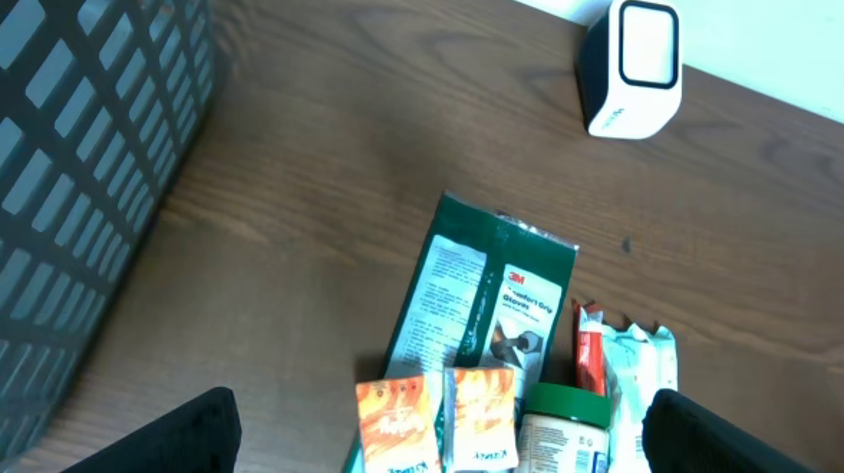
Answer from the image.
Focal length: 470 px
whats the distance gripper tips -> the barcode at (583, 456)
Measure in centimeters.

28.3

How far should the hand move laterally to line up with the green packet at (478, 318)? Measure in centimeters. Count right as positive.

3.4

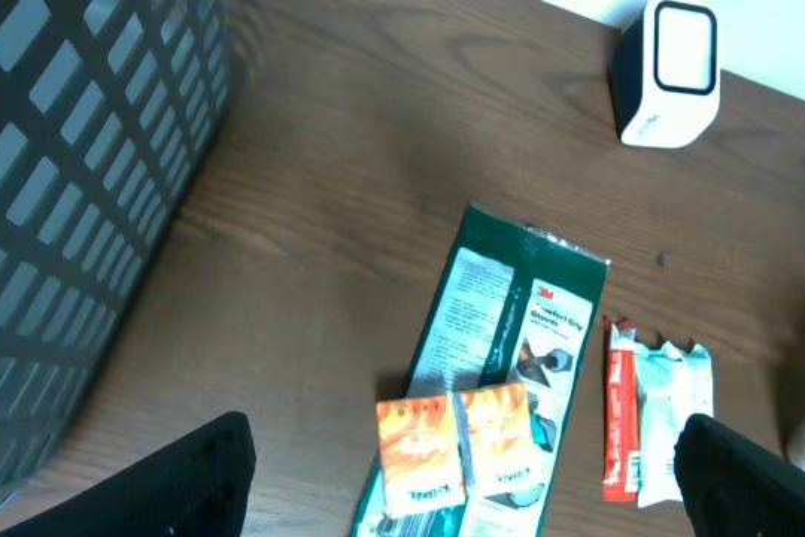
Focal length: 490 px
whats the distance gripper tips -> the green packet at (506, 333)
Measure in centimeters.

30.9

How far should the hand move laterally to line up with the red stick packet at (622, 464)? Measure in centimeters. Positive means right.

13.2

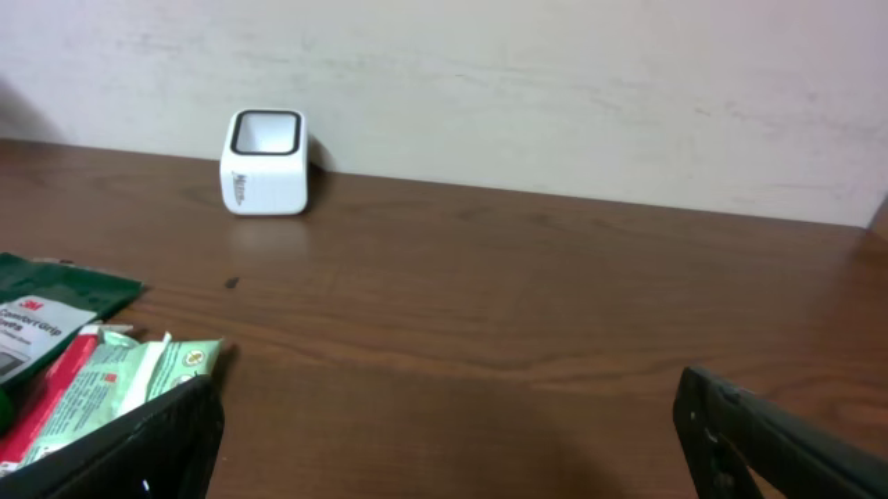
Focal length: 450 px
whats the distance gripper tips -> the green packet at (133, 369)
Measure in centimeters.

25.6

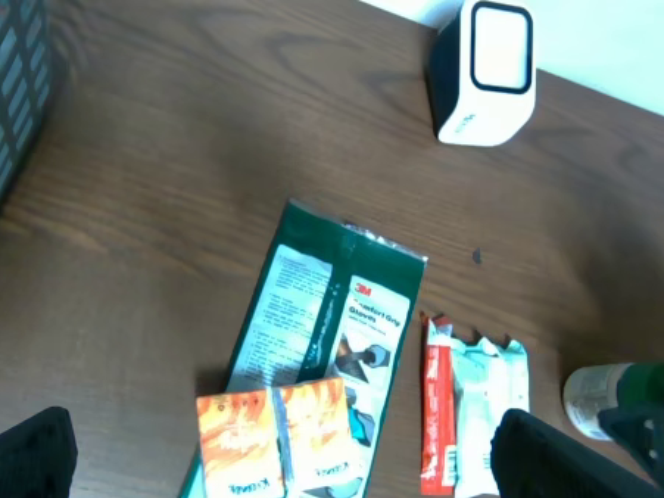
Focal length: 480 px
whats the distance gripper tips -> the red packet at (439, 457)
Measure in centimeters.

35.1

